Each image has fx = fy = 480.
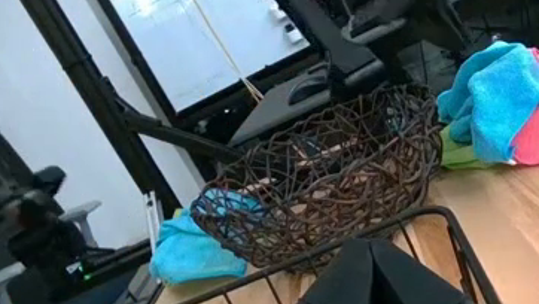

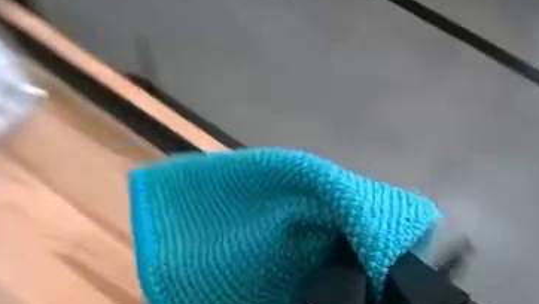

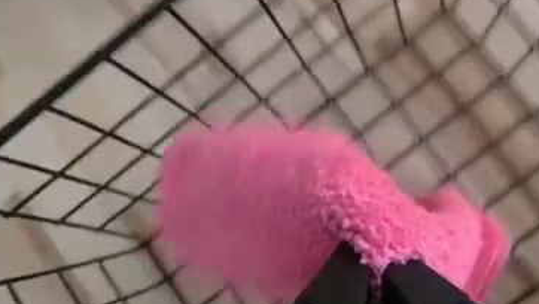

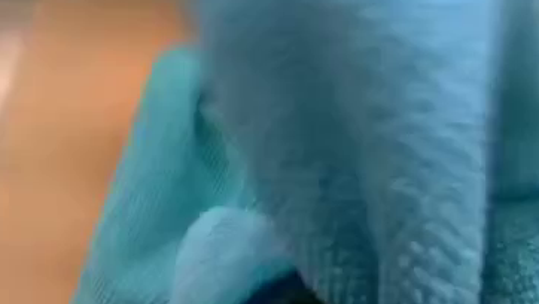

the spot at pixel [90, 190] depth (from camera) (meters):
0.2
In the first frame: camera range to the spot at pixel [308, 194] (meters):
0.4
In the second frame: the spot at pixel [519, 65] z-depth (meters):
1.7
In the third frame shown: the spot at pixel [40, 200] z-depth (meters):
0.3
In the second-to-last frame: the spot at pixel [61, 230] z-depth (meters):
0.3
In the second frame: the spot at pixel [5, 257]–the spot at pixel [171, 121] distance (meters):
0.2
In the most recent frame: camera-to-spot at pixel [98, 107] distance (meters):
0.2
